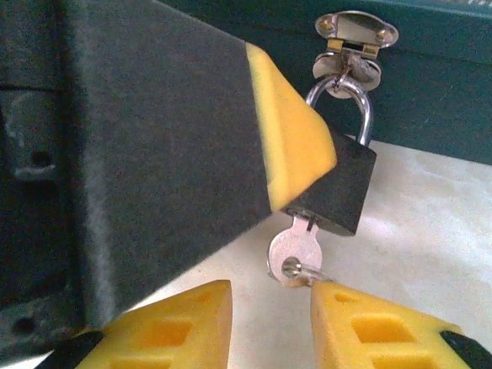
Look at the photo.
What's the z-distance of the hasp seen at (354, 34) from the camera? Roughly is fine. I'd say 95 millimeters.
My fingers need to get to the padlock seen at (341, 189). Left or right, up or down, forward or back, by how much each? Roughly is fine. 21 millimeters to the right, 25 millimeters up and 17 millimeters forward, relative to the hand.
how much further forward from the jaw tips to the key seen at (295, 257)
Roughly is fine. Approximately 6 millimeters.
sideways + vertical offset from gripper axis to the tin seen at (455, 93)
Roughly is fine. Go 62 millimeters to the right and 48 millimeters up.
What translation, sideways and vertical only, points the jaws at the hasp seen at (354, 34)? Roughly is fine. You'd go 24 millimeters to the right and 67 millimeters up.
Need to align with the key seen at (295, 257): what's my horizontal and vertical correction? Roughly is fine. Just 7 millimeters to the right and 10 millimeters up.
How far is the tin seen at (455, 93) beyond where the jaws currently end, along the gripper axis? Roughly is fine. The tin seen at (455, 93) is 42 millimeters ahead.
